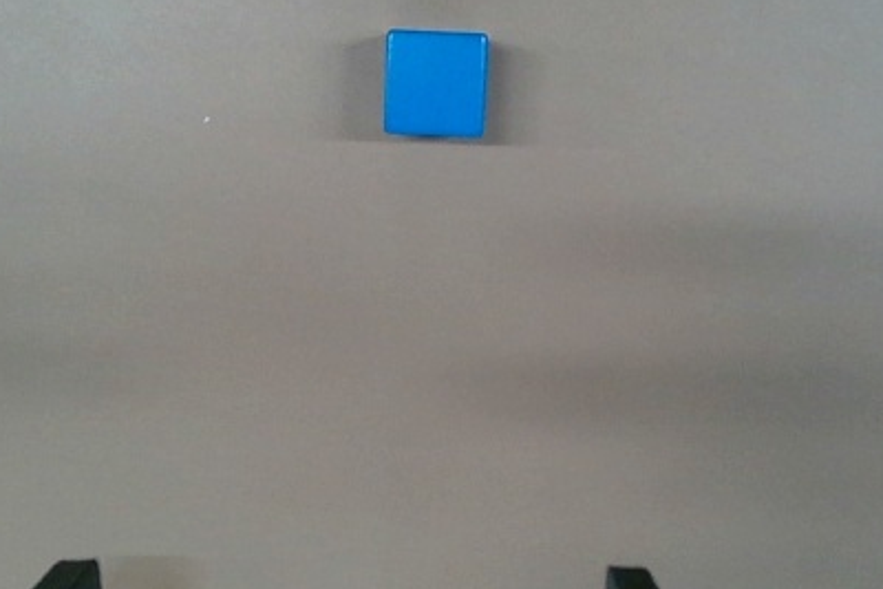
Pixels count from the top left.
Query: What's the spacing between the jaw tips and the blue block @ x=435, y=69?
Result: About 0.30 m.
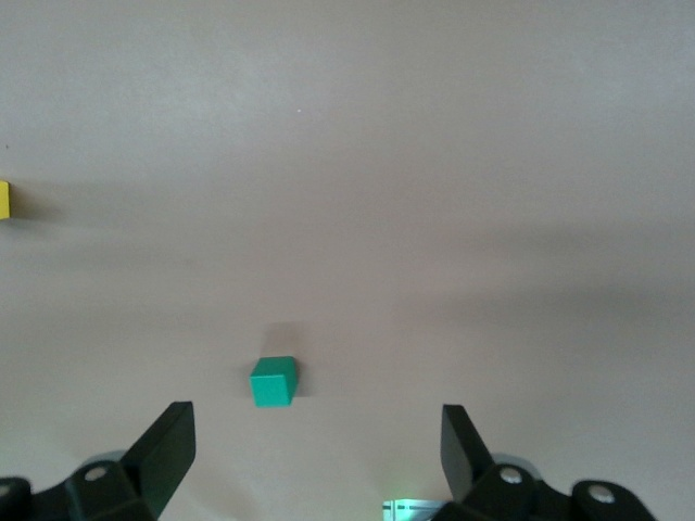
Query: What's the spacing between the jaw tips and the blue block?
Result: About 0.41 m.
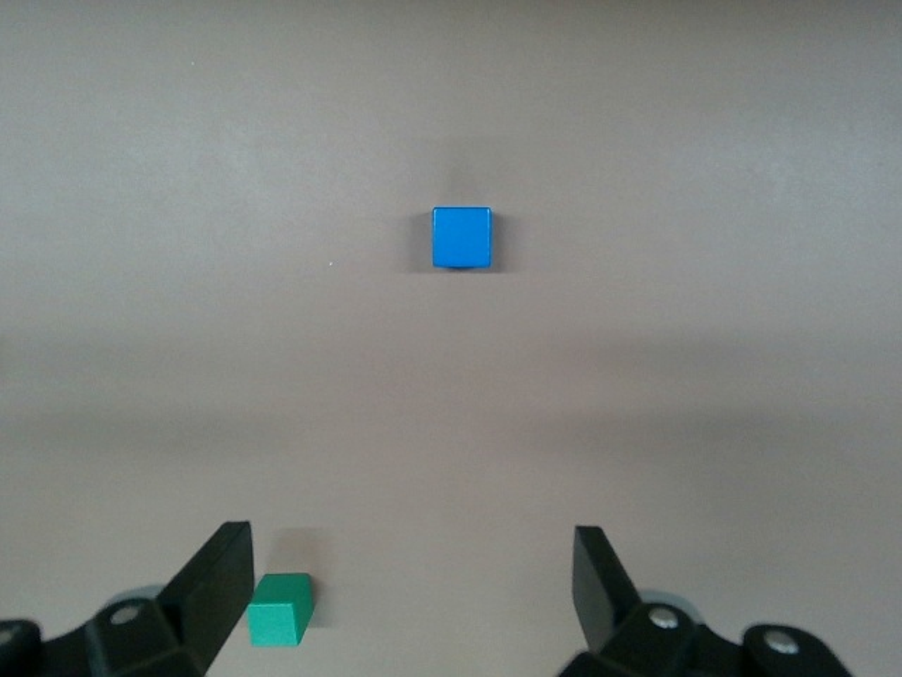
Query: What's the spacing between the jaw tips and the blue block @ x=461, y=229?
Result: About 0.33 m.
